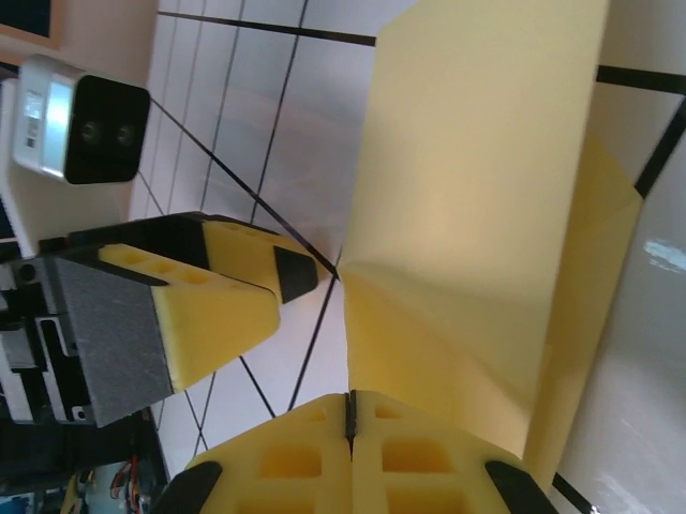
Estimate depth: the spot at (448, 109).
[1] 64 mm [2] 139 mm [3] 14 mm [4] 30 mm
2
How far from the spot at (448, 109) is the spot at (637, 248)?
[1] 125 mm [2] 23 mm [3] 40 mm [4] 70 mm
4
Estimate how far from the lens the spot at (573, 297) is.
[1] 109 mm [2] 224 mm [3] 461 mm [4] 53 mm
1
The spot at (122, 499) and the spot at (637, 248): which one is nearer to the camera?
[1] the spot at (122, 499) [2] the spot at (637, 248)
2
The spot at (211, 439) farther than the spot at (570, 230) by?
[1] 213 mm [2] 130 mm
1
Find the distance between the spot at (187, 140) and the camera.
[1] 403 mm [2] 161 mm [3] 255 mm
1
Roughly how far is the spot at (570, 230) from the spot at (122, 499) in the actual scene?
[1] 550 mm [2] 374 mm [3] 254 mm
1
how far apart the spot at (573, 297) and the spot at (211, 439)
[1] 296 mm [2] 723 mm [3] 1132 mm [4] 463 mm
1
